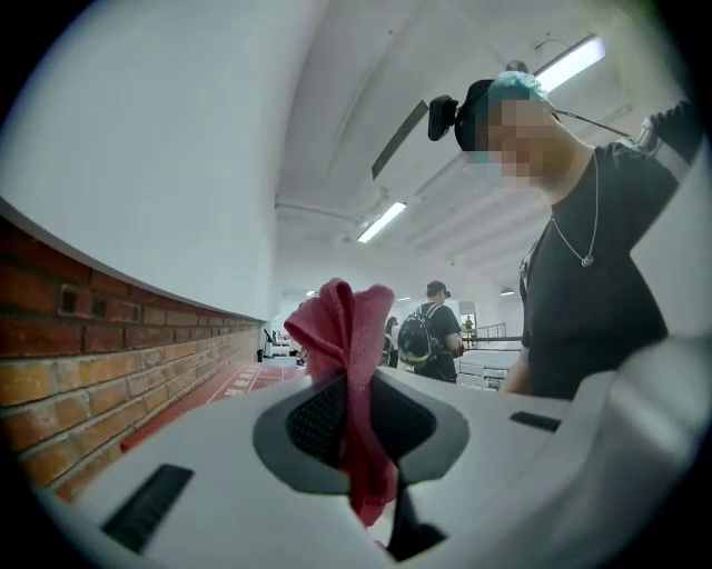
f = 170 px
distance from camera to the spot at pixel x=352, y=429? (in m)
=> Around 0.087 m.
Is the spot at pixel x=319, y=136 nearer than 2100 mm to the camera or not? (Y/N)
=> Y.
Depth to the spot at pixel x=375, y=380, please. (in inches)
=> Around 3.6 in.
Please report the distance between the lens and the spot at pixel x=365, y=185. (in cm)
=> Around 215.4 cm.
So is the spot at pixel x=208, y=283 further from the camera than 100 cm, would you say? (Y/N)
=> N.
